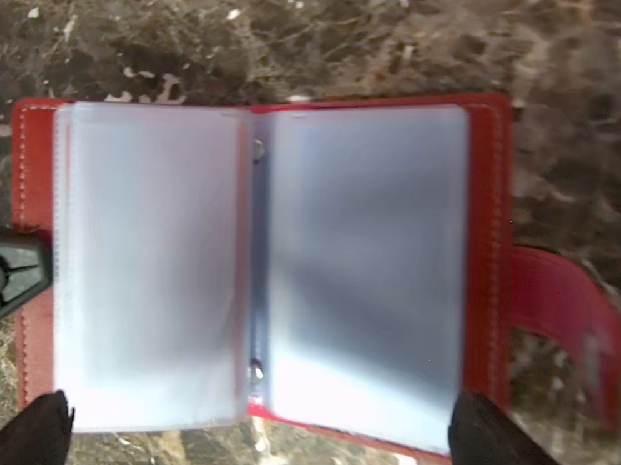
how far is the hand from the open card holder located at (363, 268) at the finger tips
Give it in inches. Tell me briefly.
Estimated at 2.2 in.
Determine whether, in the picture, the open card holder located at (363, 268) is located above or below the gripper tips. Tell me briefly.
In the picture, the open card holder located at (363, 268) is above the gripper tips.
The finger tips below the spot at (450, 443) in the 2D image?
No.
